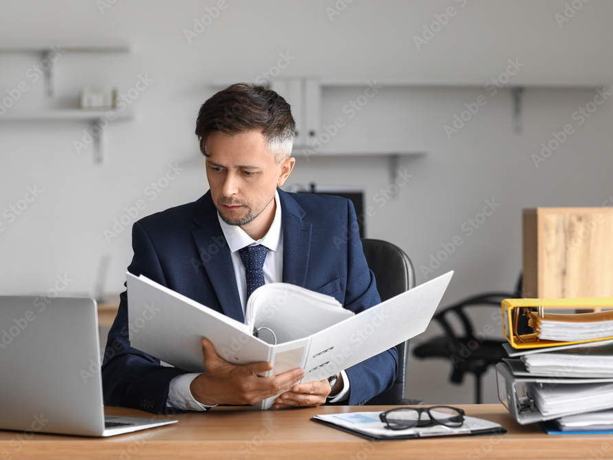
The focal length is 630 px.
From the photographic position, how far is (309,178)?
3476mm

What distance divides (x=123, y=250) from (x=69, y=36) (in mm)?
1188

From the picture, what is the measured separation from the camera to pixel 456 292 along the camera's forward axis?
351cm

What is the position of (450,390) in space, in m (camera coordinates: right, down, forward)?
(0.80, 0.89, 3.52)

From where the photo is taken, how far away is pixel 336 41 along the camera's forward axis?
11.3ft

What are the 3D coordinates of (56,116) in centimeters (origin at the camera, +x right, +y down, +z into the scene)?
(-130, -59, 326)

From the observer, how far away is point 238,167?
137 centimetres

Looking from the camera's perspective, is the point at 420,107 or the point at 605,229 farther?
the point at 420,107

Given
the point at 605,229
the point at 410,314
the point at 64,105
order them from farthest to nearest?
the point at 64,105 → the point at 605,229 → the point at 410,314

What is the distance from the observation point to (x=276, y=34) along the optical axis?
3.43m

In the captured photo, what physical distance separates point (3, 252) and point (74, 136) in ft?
2.41

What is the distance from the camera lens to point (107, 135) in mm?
3423

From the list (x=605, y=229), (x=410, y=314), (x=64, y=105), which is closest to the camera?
(x=410, y=314)

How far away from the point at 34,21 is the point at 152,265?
255 cm

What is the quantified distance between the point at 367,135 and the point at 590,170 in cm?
126

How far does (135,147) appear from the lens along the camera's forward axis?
344 cm

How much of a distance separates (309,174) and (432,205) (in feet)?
2.31

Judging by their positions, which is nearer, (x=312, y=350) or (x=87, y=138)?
(x=312, y=350)

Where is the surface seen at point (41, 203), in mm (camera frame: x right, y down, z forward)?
(-1439, -142, 3407)

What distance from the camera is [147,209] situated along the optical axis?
3425mm

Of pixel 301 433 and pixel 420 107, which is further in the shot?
pixel 420 107

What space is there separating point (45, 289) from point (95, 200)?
555 millimetres

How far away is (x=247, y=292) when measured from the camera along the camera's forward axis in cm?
146
